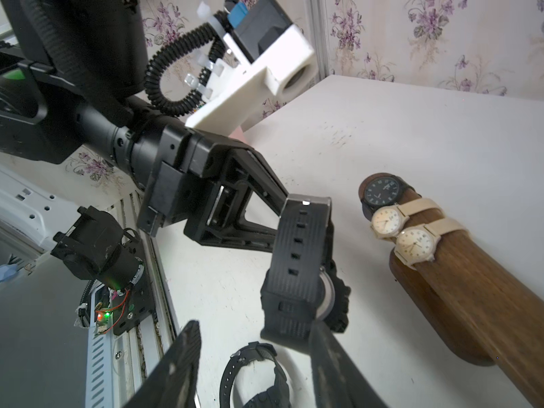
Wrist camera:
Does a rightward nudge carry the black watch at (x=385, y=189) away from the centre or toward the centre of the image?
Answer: Away from the centre
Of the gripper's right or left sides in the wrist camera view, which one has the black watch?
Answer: Right
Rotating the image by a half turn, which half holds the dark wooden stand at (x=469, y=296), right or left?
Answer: Left
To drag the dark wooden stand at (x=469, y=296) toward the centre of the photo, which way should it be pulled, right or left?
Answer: Left
